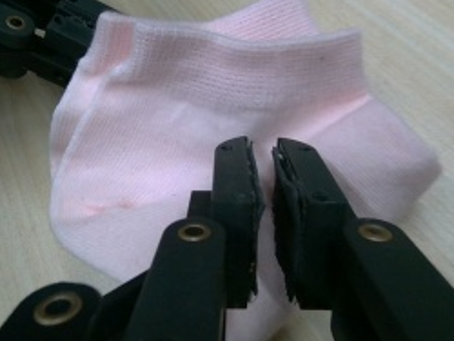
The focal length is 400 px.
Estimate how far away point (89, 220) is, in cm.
9.4
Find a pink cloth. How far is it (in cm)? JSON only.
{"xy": [182, 86], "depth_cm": 10.8}
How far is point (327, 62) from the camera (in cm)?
9.0
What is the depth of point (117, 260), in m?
0.09
